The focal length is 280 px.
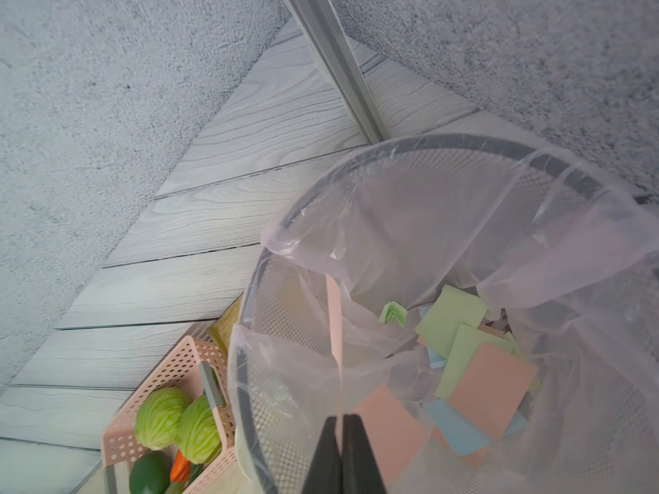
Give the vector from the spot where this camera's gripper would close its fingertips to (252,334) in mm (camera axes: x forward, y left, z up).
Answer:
(108, 64, -4)

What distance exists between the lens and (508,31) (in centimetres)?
19.1

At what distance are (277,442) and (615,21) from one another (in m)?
0.29

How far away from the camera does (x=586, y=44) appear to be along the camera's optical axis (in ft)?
0.51

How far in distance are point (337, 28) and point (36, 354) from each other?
0.65 m

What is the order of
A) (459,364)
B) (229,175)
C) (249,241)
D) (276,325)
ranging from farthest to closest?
(249,241)
(229,175)
(459,364)
(276,325)

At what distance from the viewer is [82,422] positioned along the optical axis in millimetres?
562

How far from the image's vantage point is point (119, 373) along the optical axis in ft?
1.75

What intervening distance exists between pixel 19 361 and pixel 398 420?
24.02 inches

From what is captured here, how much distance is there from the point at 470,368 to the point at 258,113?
40.1cm

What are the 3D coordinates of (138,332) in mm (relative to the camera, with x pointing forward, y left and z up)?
(504, 340, -143)

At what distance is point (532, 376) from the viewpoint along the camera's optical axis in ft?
0.79

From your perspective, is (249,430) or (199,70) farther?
(199,70)

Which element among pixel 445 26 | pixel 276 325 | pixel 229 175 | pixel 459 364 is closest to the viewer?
pixel 276 325

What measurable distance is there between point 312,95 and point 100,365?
56.9 cm

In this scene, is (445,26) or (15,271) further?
(15,271)

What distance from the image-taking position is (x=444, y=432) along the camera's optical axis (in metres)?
0.24

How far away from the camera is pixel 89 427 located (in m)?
0.58

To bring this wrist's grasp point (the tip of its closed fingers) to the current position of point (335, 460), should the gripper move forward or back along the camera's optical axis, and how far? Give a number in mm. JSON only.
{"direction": "back", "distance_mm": 23}

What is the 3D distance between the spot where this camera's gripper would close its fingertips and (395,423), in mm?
162

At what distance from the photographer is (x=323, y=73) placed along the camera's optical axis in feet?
1.25

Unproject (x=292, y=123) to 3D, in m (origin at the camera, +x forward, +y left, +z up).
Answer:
(0.417, 0.054, 0.168)

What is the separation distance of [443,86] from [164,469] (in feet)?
2.36

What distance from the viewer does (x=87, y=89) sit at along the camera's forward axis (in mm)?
312

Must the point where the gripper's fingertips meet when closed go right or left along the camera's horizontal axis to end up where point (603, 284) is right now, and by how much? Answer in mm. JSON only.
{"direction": "right", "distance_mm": 132}

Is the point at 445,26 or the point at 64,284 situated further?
the point at 64,284

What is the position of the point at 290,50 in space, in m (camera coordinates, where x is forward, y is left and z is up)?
(0.386, 0.052, 0.247)
